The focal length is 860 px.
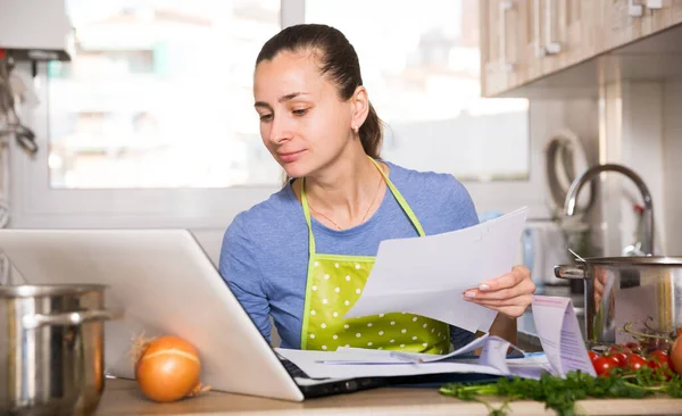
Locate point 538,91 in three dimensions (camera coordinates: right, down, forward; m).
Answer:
(0.69, -0.41, 3.01)

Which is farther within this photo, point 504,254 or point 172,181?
point 172,181

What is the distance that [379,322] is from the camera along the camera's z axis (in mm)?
1497

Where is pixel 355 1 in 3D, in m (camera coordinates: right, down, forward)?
(0.05, -0.79, 3.31)

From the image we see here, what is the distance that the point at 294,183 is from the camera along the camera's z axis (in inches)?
66.5

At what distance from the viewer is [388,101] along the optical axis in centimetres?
331

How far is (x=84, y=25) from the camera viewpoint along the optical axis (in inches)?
126

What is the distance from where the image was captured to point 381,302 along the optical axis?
105 centimetres

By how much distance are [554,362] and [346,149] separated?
725 millimetres

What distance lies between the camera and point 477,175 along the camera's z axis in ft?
11.1

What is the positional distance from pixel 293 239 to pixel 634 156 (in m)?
1.68

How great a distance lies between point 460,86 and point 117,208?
1389mm

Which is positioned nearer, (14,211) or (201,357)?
(201,357)

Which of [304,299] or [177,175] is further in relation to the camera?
[177,175]

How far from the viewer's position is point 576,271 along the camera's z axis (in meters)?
1.31

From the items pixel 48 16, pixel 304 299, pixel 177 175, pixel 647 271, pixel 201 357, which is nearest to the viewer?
pixel 201 357

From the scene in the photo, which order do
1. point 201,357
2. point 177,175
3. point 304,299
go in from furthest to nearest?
point 177,175 → point 304,299 → point 201,357

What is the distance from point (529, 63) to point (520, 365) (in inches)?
70.3

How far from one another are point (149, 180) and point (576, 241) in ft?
5.17

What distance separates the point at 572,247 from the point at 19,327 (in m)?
2.56

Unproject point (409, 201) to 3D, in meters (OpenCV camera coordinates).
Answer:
(0.13, -0.01, 1.65)

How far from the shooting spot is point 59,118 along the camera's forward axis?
125 inches

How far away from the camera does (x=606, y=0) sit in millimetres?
2158
